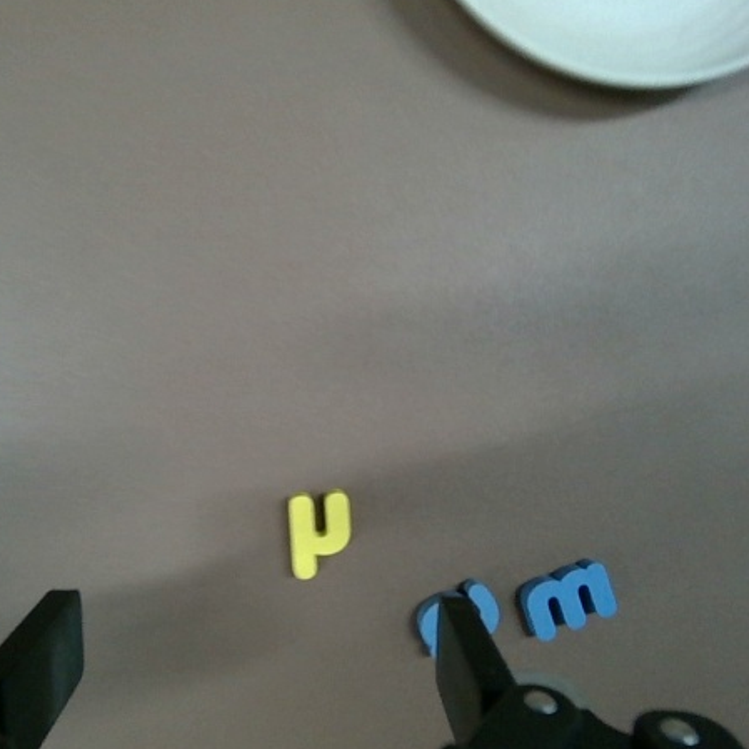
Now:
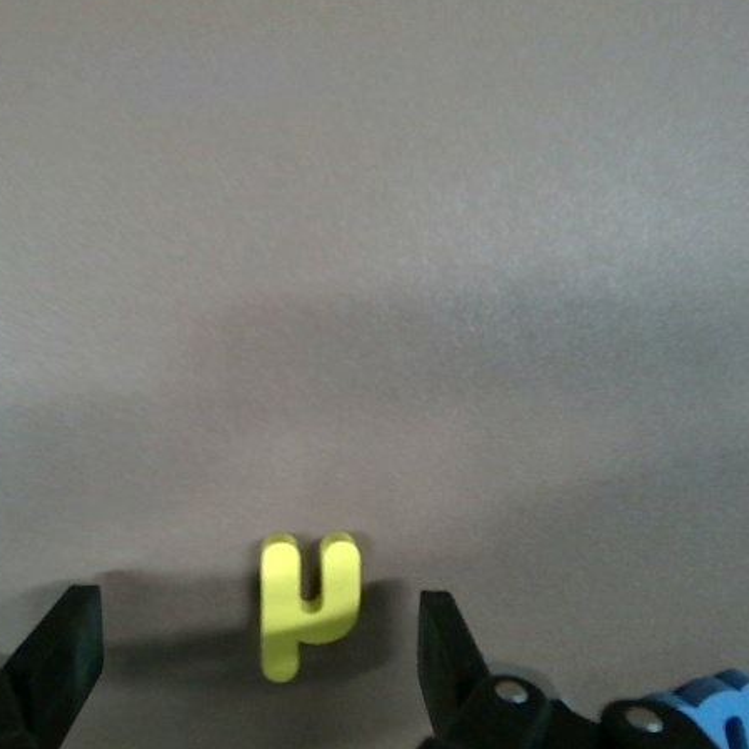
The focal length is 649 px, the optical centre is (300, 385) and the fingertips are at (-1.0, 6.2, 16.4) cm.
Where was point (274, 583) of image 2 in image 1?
[297, 519]
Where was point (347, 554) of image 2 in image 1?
[341, 501]
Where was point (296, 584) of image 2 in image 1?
[310, 519]
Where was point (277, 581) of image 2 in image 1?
[299, 518]
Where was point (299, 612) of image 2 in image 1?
[313, 536]
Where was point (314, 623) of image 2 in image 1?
[323, 542]
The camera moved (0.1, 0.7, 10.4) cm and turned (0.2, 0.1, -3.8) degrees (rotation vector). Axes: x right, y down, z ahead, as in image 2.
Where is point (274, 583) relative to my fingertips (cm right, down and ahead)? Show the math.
In image 1: (297, 519)
Lens distortion: small
Without the rotation = (297, 519) rotated by (-0.2, -0.1, 3.8) degrees = (287, 521)
Shift in y = 521 - 583 = -62 px
Pixels from centre = 521 - 385 = 136 px
Depth = (focal length * move down - pixels from centre * move ahead) / shift = (649 * 0.7 - 136 * 10.4) / (-62) = (454.3 - 1414.4) / (-62) = -960.1 / (-62) = 15.5 cm
Right of the camera = (x - centre x) * depth / focal length = (274 - 300) * 15.5 / 649 = -0.6 cm
Down from the camera = (y - centre y) * depth / focal length = (583 - 385) * 15.5 / 649 = 4.7 cm
Offset = (right, down, depth) - fingertips = (-0.6, 4.7, 15.5) - (-1.0, 6.2, 16.4) = (0.4, -1.5, -0.9) cm
Would the fingertips close on that exact spot? maybe
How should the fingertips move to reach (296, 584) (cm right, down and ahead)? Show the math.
In image 1: (310, 519)
Lens distortion: small
Without the rotation = (310, 519) rotated by (-0.2, -0.1, 3.8) degrees = (300, 522)
Shift in y = 522 - 584 = -62 px
Pixels from centre = 522 - 385 = 137 px
Depth = (focal length * move down - pixels from centre * move ahead) / shift = (649 * 0.7 - 137 * 10.4) / (-62) = (454.3 - 1424.8) / (-62) = -970.5 / (-62) = 15.7 cm
Right of the camera = (x - centre x) * depth / focal length = (296 - 300) * 15.7 / 649 = -0.1 cm
Down from the camera = (y - centre y) * depth / focal length = (584 - 385) * 15.7 / 649 = 4.8 cm
Offset = (right, down, depth) - fingertips = (-0.1, 4.8, 15.7) - (-1.0, 6.2, 16.4) = (0.9, -1.4, -0.7) cm
Would the fingertips close on that exact spot? maybe
